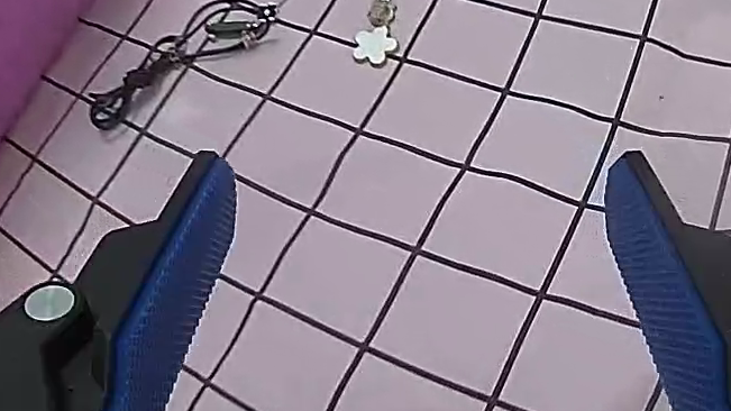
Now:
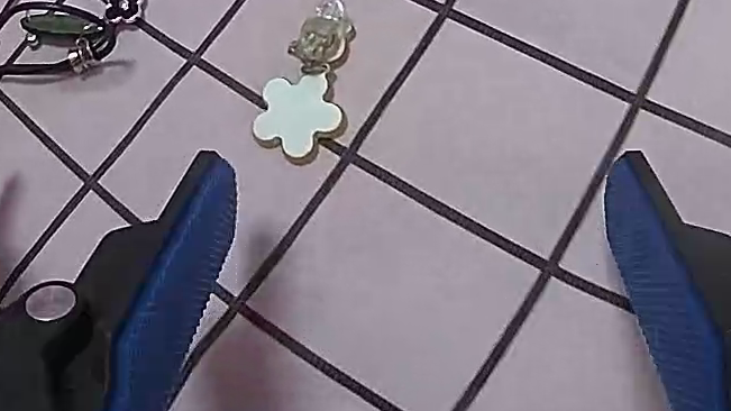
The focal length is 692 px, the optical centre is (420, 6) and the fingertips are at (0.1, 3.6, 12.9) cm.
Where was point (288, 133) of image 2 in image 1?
[371, 53]
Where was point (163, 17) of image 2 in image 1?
[290, 16]
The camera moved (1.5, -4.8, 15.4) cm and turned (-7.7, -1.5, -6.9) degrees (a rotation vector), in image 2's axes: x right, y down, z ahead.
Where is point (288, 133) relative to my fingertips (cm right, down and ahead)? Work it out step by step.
Match in image 1: (371, 53)
Lens distortion: small
Without the rotation = (371, 53) rotated by (7.7, 1.5, 6.9) degrees = (389, -45)
Parallax in y = -45 - 133 = -178 px
Pixels from centre = -45 - 6 = -51 px
Depth = (focal length × move down - pixels from centre × move ahead) / parallax = (692 × (-4.8) - (-51) × 15.4) / (-178) = (-3321.6 - (-785.4)) / (-178) = -2536.2 / (-178) = 14.2 cm
Right of the camera = (x - centre x) × depth / focal length = (288 - 420) × 14.2 / 692 = -2.7 cm
Down from the camera = (y - centre y) × depth / focal length = (133 - 6) × 14.2 / 692 = 2.6 cm
From the fingertips = (right, down, depth) - fingertips = (-2.7, 2.6, 14.2) - (0.1, 3.6, 12.9) = (-2.8, -1.0, 1.3) cm
Is that point where the fingertips would close? no
